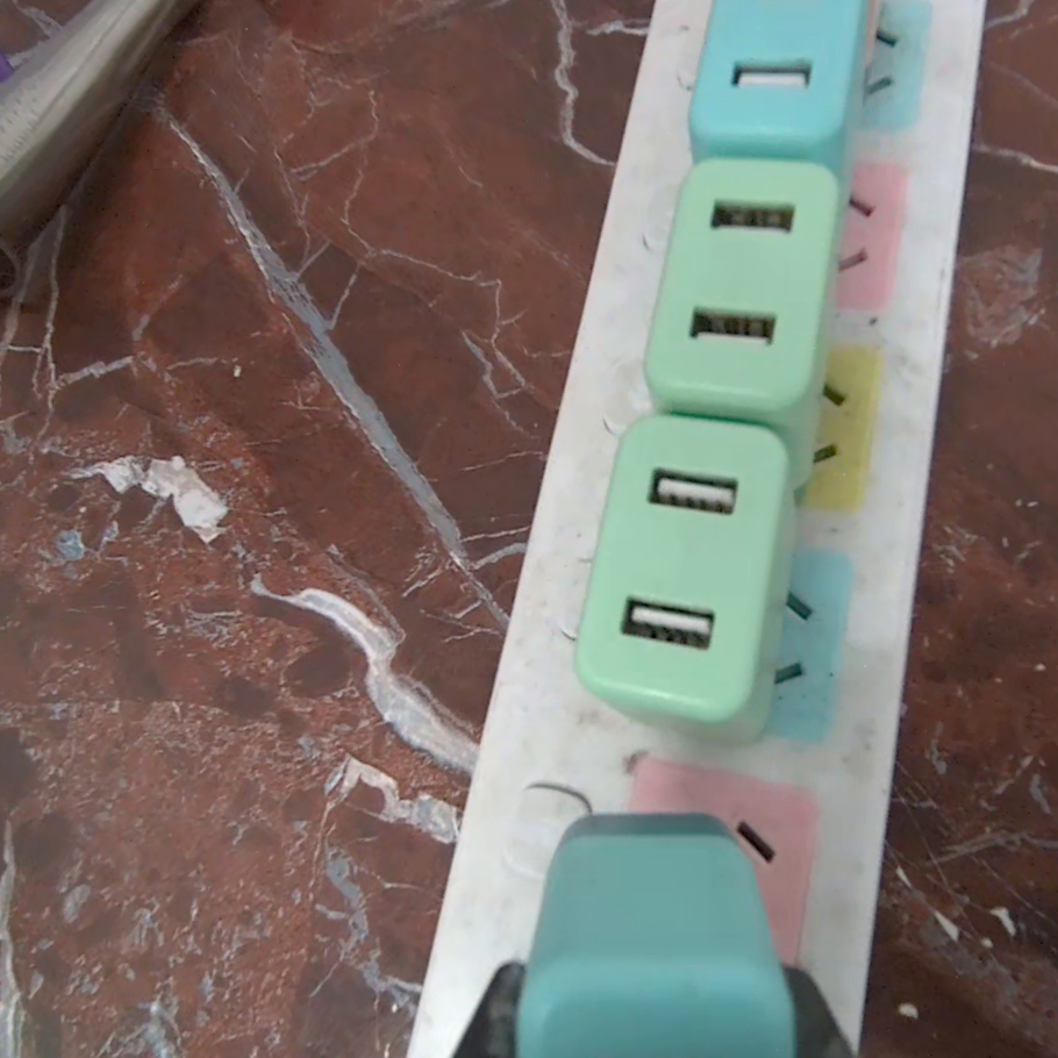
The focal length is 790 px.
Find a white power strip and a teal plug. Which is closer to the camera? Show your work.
White power strip: at (559, 744), depth ≈ 15.2 cm
Teal plug: at (652, 1006), depth ≈ 7.0 cm
Comparison: 7.0 < 15.2
Closer to the camera: teal plug
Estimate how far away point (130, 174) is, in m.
0.257
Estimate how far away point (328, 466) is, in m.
0.215
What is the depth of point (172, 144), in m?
0.257
